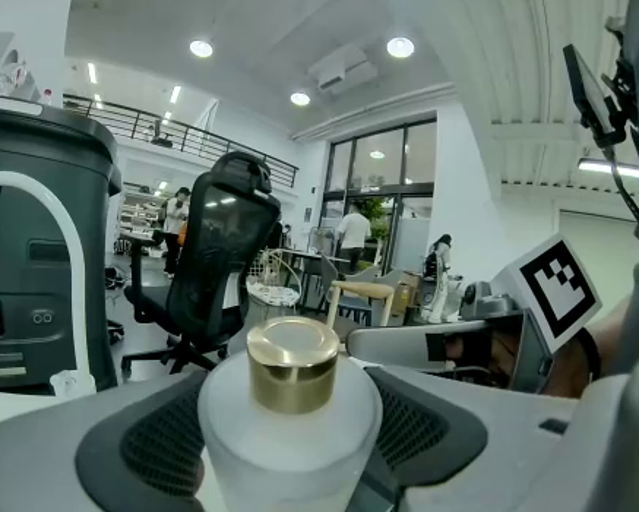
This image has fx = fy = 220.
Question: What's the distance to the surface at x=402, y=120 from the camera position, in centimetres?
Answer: 506.6 centimetres.

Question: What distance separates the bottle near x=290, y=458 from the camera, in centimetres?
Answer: About 5.2 centimetres from the camera.

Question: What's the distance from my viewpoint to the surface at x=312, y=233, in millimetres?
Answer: It's about 6479 millimetres away.

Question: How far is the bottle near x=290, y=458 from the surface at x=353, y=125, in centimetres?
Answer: I'd say 681.6 centimetres.

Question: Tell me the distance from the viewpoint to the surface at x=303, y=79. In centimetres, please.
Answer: Roughly 480.9 centimetres.

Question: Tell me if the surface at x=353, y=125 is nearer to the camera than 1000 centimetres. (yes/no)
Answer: Yes.

